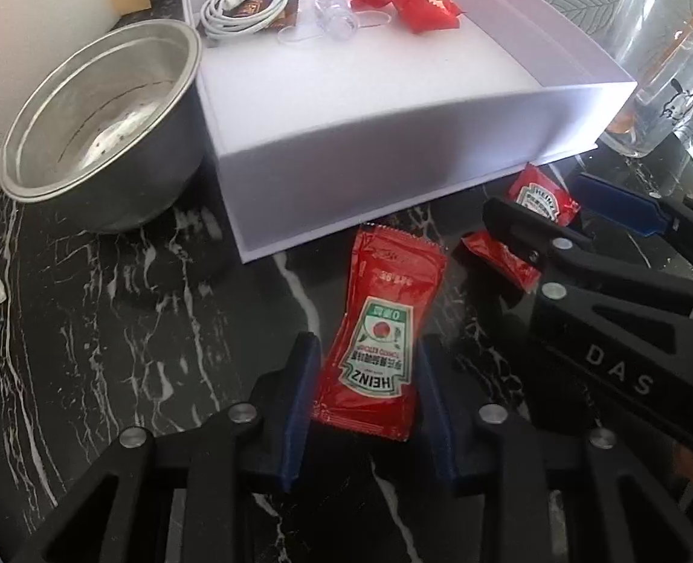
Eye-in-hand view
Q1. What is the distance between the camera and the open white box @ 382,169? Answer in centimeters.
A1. approximately 12.8 cm

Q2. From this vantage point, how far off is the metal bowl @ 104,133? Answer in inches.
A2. approximately 6.1 in

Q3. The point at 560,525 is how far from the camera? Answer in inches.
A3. approximately 4.3 in

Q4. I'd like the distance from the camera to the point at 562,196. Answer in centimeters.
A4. approximately 16.2 cm

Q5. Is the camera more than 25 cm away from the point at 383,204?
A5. no

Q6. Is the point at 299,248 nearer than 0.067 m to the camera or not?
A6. no

